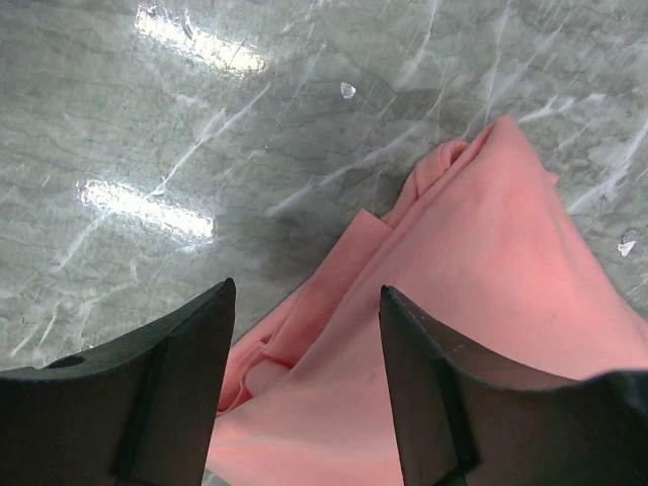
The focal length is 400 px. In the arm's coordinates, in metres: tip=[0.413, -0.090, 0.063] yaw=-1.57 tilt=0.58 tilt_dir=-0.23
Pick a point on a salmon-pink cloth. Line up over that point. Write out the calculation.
Salmon-pink cloth: pixel (478, 242)
Going straight down, the gripper lands at: (296, 250)
Offset right in the image ≈ 0.075 m
Offset up in the image ≈ 0.013 m
Image right, in the arm's axes = (cos(yaw), sin(yaw)) = (cos(-1.57), sin(-1.57)) = (0.001, -1.000)
Image up, in the arm's axes = (-sin(yaw), cos(yaw)) = (1.000, 0.001)
Move = offset right × image right + offset up × image up = 0.075 × (0.001, -1.000) + 0.013 × (1.000, 0.001) = (0.013, -0.075) m
New position = tip + move = (0.413, -0.090) + (0.013, -0.075) = (0.426, -0.165) m
Distance to move = √(0.013² + (-0.075)²) = 0.076 m
Already lined up (within 0.02 m)? 0.076 ≥ 0.02, so no
